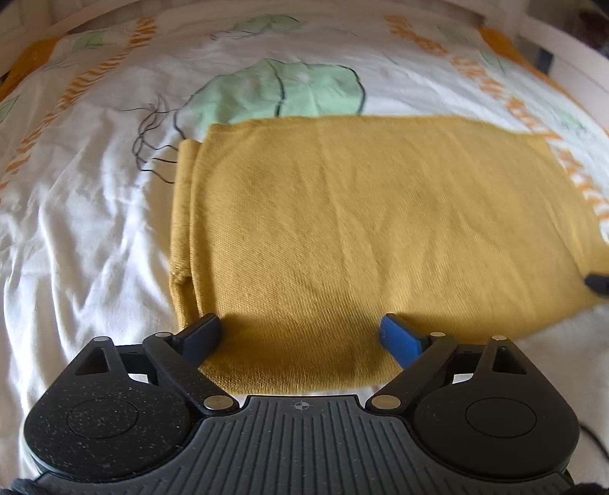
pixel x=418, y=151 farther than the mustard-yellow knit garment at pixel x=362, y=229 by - 5 cm
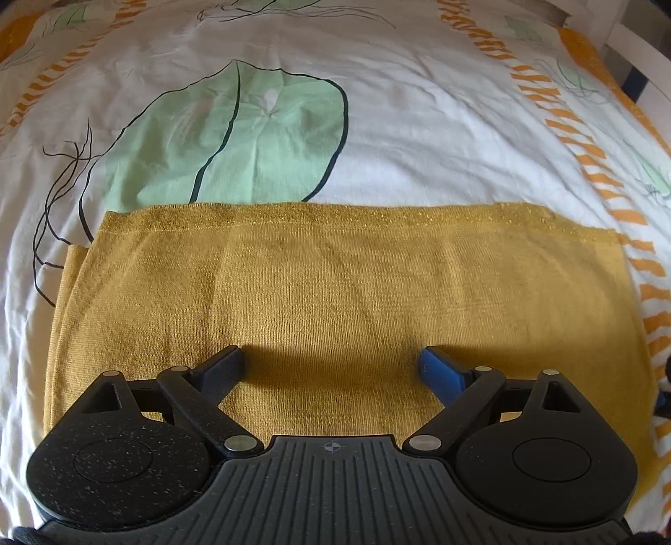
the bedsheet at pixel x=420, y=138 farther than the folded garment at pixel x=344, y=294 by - 7 cm
